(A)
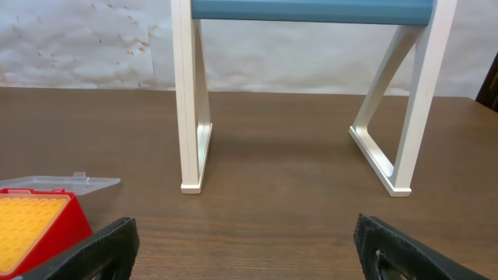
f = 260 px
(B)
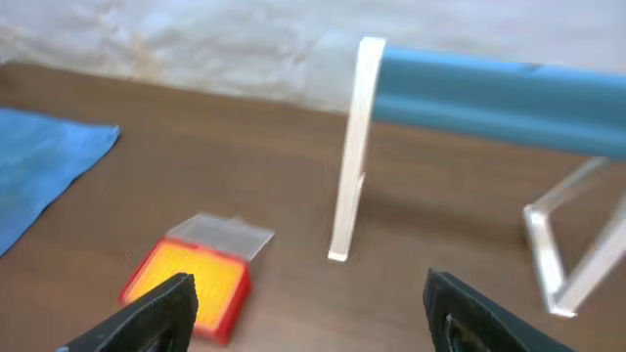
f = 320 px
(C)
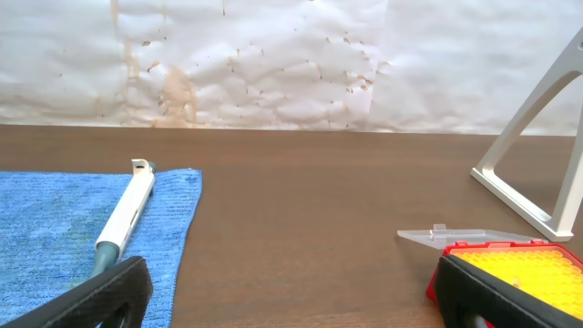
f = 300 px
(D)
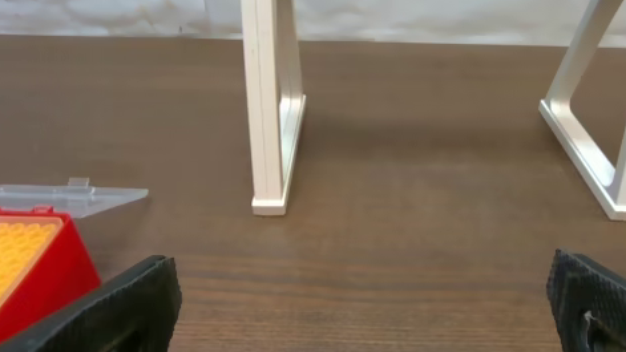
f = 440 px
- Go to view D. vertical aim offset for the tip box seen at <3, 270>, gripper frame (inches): 4 down
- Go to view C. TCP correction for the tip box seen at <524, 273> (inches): 8 to the right, 5 down
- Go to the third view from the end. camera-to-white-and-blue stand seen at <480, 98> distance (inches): 12
